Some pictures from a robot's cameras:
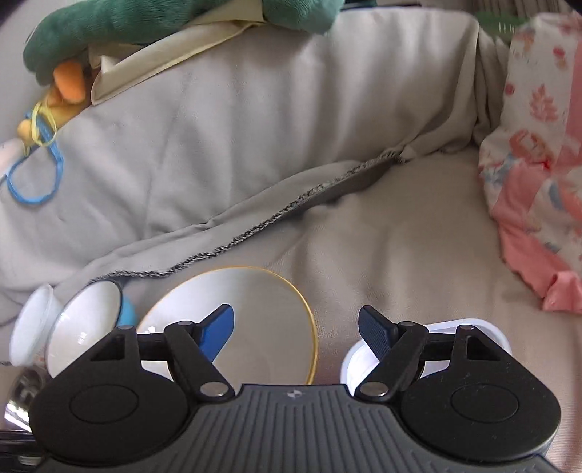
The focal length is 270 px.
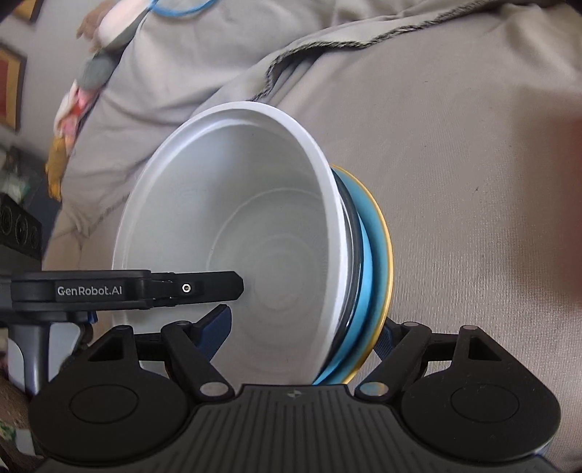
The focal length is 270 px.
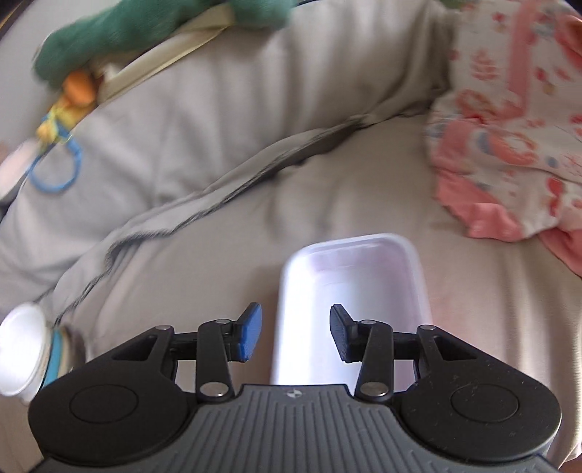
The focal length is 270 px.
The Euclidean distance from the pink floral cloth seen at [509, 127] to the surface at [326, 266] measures 11 in.
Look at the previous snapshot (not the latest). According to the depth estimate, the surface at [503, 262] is 5 in from the camera.
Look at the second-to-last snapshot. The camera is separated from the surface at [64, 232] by 40 in.
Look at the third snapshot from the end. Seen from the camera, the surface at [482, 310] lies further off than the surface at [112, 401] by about 6 in.
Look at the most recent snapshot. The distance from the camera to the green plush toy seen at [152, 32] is 11 in.
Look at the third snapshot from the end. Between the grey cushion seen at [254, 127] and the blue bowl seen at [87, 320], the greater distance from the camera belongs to the grey cushion.
